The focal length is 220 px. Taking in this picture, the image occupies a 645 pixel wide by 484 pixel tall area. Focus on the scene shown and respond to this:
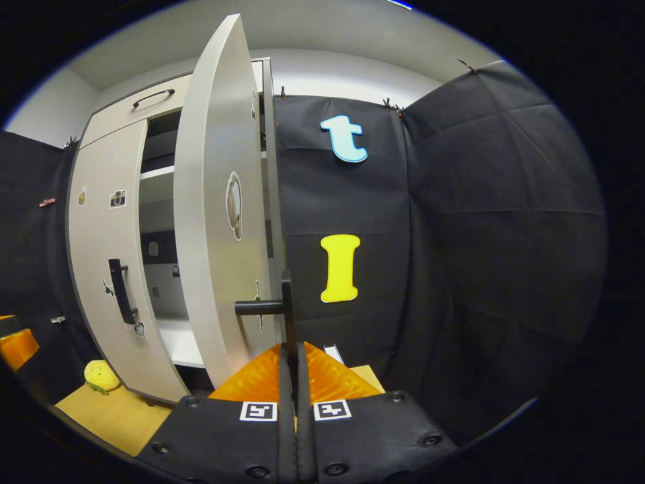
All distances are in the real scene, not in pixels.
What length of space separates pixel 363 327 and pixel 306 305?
0.110 meters

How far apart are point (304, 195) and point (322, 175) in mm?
43

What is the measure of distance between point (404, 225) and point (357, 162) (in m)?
0.134

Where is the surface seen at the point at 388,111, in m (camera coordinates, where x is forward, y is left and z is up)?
(0.335, -0.140, 0.281)

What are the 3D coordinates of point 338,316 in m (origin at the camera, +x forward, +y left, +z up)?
(0.313, -0.027, -0.129)

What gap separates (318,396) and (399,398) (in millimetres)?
33

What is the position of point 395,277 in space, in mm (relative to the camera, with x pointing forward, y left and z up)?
(334, -120, -63)

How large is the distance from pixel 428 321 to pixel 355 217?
21.5cm

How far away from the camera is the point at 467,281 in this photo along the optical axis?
227 millimetres

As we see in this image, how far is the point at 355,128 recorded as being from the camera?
31.3 cm

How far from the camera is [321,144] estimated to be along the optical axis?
0.298 meters

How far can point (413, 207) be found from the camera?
33.0 cm

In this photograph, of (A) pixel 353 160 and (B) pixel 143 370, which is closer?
(B) pixel 143 370

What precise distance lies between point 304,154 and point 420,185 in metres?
0.188

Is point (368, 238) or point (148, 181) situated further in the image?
point (368, 238)

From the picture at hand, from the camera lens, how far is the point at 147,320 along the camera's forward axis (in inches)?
4.07

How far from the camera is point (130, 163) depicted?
3.77 inches

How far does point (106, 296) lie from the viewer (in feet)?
0.313

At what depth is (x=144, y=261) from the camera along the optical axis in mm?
188

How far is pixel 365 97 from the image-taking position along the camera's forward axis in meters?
0.326

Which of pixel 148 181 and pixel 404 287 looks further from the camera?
pixel 404 287
